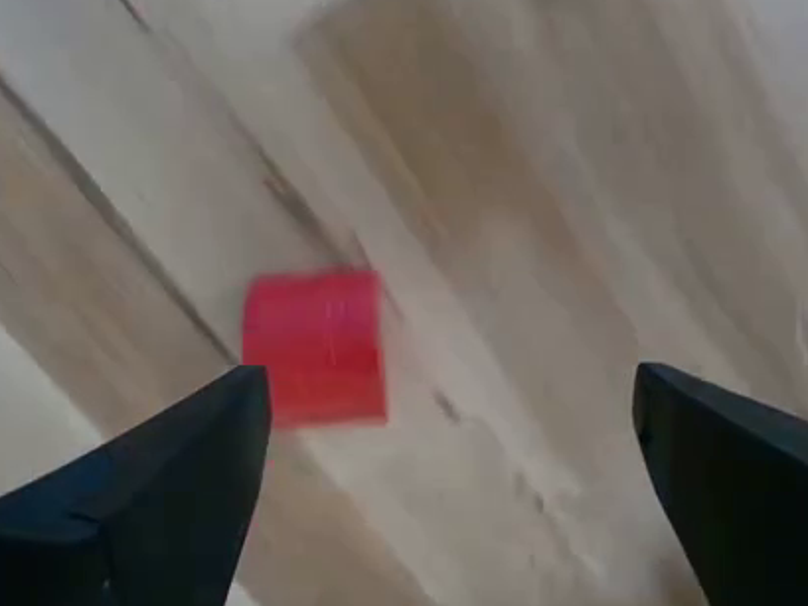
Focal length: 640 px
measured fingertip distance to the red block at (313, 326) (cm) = 5
